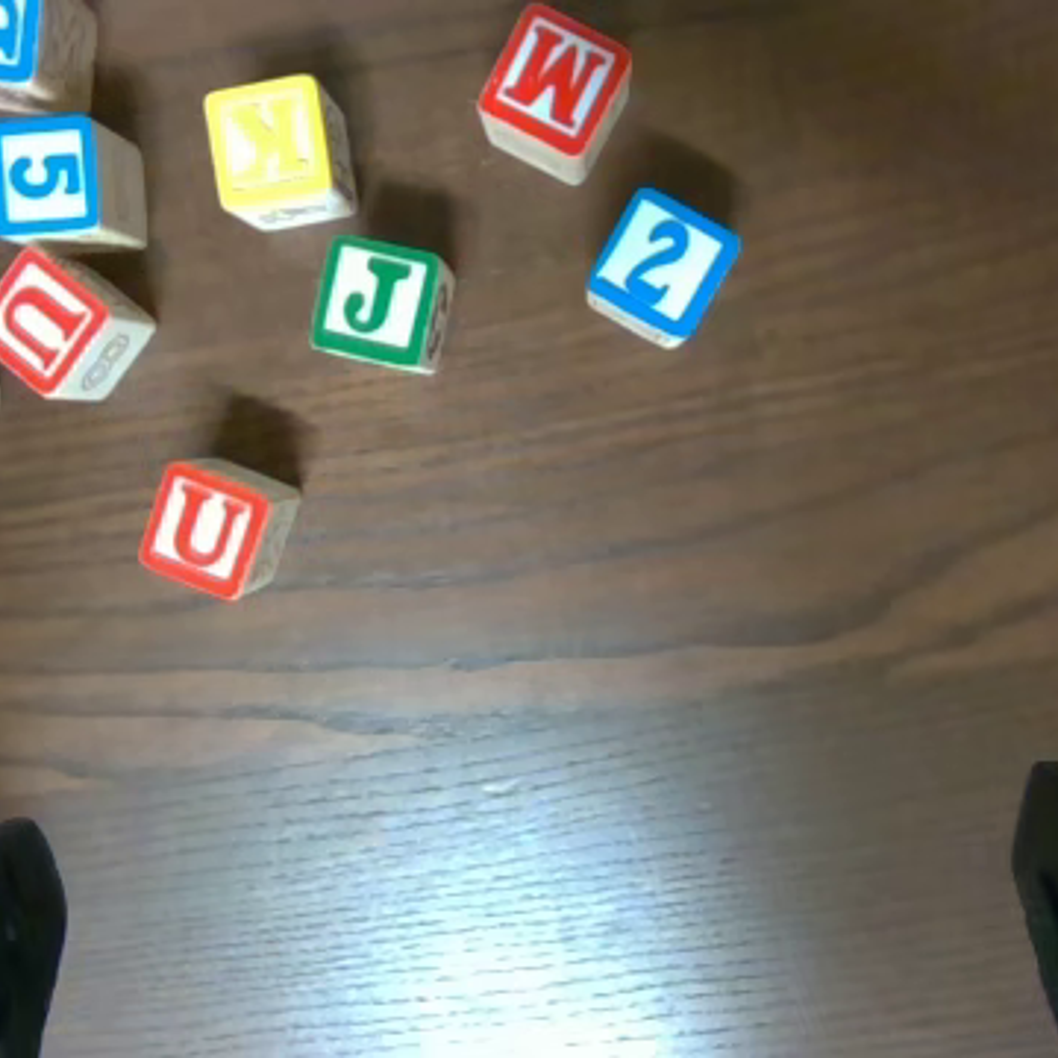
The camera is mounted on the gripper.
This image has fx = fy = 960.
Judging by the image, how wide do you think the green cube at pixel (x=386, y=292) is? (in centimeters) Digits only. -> 3.3
